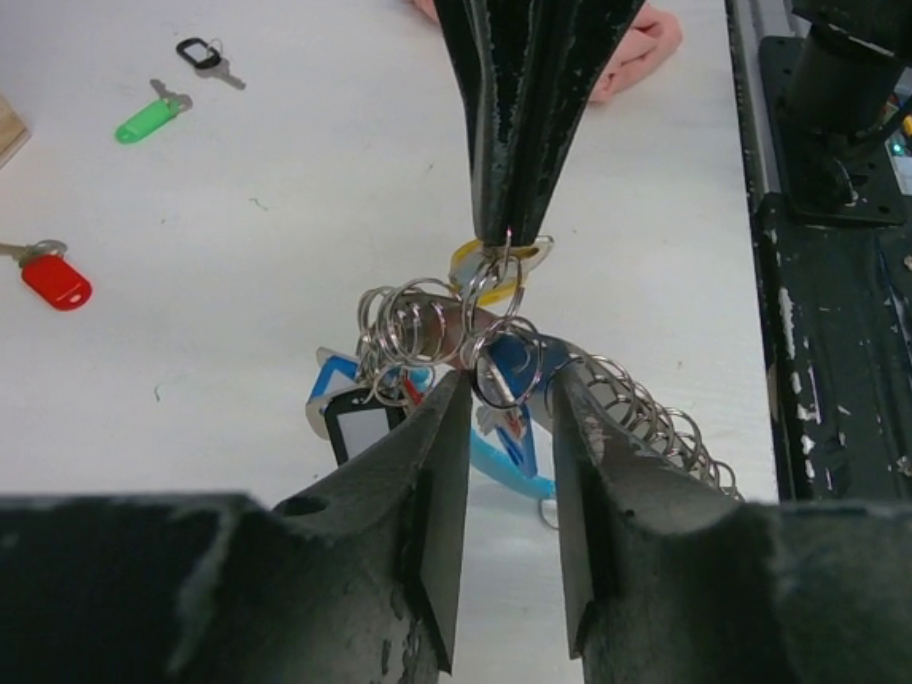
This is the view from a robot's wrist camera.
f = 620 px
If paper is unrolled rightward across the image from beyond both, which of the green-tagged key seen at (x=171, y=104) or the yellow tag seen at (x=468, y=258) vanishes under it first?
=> the green-tagged key
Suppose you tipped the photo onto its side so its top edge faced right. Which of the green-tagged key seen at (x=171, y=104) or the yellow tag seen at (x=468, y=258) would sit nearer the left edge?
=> the yellow tag
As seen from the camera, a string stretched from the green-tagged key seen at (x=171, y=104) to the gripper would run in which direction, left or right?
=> right
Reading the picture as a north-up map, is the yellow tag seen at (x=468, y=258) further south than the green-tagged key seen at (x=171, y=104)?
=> yes
